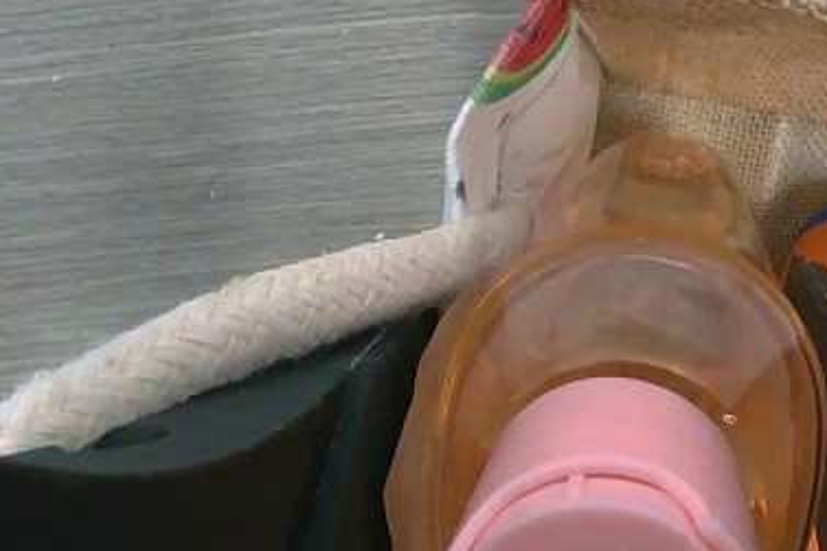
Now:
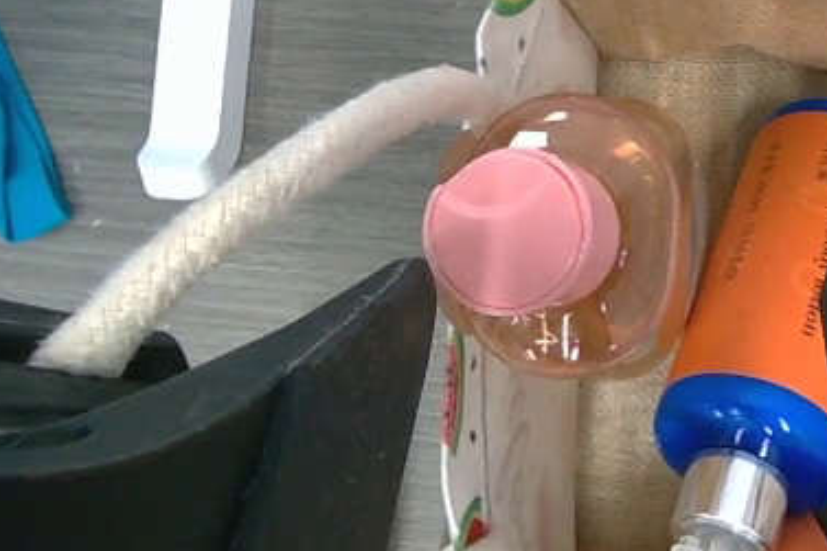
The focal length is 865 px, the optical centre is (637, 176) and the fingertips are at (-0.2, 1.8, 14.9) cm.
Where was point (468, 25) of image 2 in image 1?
[232, 220]
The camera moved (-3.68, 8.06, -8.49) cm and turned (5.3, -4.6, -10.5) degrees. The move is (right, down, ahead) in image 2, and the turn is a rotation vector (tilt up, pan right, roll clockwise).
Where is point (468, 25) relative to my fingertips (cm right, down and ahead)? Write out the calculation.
Match in image 1: (232, 220)
Lens distortion: small
With the camera's turn undone = (232, 220) rotated by (-5.3, 4.6, 10.5) degrees = (303, 231)
Shift in y = 231 − 25 = 206 px
Pixels from centre = 231 − 176 = 55 px
Depth = (focal length × move down − pixels from centre × move ahead) ÷ shift = (865 × 8.06 − 55 × (-8.49)) ÷ 206 = (6971.9 − (-466.95)) ÷ 206 = 7438.85 ÷ 206 = 36.1 cm
Right of the camera = (x − centre x) × depth ÷ focal length = (468 − 637) × 36.1 ÷ 865 = -7.1 cm
Down from the camera = (y − centre y) × depth ÷ focal length = (25 − 176) × 36.1 ÷ 865 = -6.3 cm
From the fingertips = (right, down, depth) − fingertips = (-7.1, -6.3, 36.1) − (-0.2, 1.8, 14.9) = (-6.9, -8.1, 21.2) cm
If I closed now, would that point be between the fingertips? no
